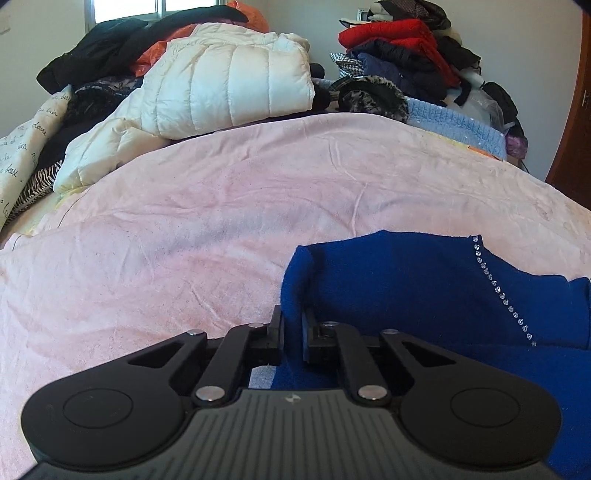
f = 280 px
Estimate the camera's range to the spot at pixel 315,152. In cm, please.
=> 28.6
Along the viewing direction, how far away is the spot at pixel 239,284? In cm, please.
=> 16.9
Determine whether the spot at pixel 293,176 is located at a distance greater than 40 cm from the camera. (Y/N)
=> N
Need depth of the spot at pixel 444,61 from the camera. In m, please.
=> 1.056
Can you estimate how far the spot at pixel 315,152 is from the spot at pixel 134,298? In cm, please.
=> 22.6
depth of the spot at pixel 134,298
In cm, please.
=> 15.7
